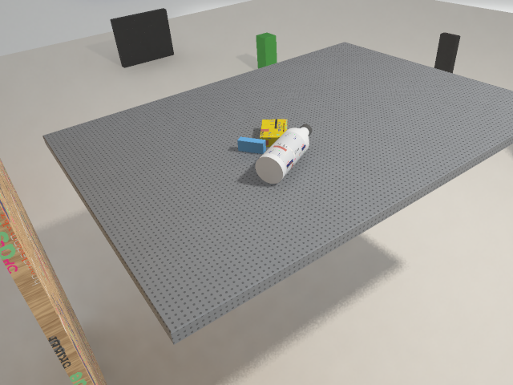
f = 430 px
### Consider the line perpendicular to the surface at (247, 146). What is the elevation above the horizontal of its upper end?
0°

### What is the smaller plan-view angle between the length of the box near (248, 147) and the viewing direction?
67°

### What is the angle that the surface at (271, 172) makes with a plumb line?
0°

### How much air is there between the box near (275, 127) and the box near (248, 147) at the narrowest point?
11 millimeters

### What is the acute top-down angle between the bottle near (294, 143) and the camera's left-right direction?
61°

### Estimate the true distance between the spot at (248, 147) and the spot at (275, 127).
98 millimeters

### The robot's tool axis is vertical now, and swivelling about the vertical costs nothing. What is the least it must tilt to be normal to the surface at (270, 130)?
0°

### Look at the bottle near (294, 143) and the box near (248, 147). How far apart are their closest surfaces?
36 millimeters

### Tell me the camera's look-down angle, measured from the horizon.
36°

